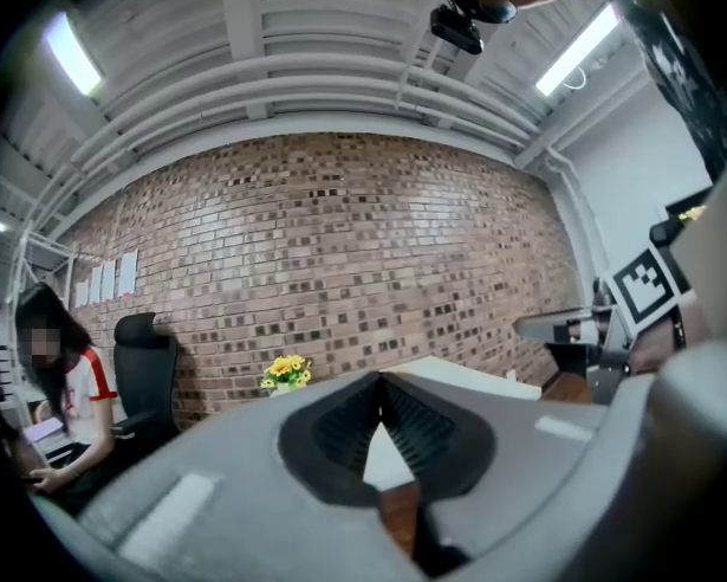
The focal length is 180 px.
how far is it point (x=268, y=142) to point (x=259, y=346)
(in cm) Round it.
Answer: The Euclidean distance from point (x=268, y=142) to point (x=259, y=346) measures 125 cm.
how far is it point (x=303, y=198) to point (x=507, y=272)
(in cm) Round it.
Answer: The Euclidean distance from point (x=303, y=198) to point (x=507, y=272) measures 142 cm.
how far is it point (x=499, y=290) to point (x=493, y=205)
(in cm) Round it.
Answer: The Euclidean distance from point (x=499, y=290) to point (x=493, y=205) measures 71 cm.
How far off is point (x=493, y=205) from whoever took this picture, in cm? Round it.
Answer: From where the picture was taken, point (x=493, y=205) is about 113 cm away.
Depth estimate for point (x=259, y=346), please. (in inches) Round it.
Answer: Looking through the camera, point (x=259, y=346) is about 29 in away.
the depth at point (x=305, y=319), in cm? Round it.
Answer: The range from the camera to point (x=305, y=319) is 79 cm.
